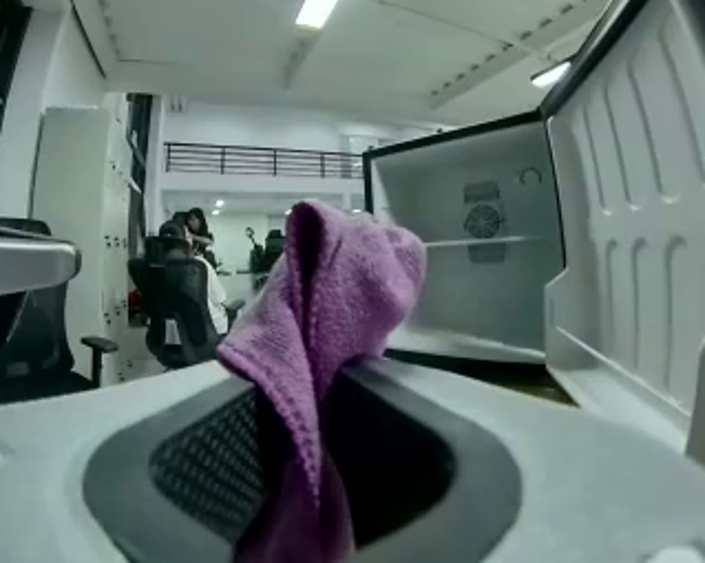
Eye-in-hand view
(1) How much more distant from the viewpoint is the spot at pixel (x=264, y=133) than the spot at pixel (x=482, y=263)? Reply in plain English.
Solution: 3.06 m behind.
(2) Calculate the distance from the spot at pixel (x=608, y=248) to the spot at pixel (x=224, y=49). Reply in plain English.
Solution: Somewhere around 3.21 m.
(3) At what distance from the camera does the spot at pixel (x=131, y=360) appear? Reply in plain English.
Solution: I'd say 2.22 m.
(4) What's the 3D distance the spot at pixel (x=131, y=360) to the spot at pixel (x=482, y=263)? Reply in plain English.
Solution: My estimate is 2.48 m.
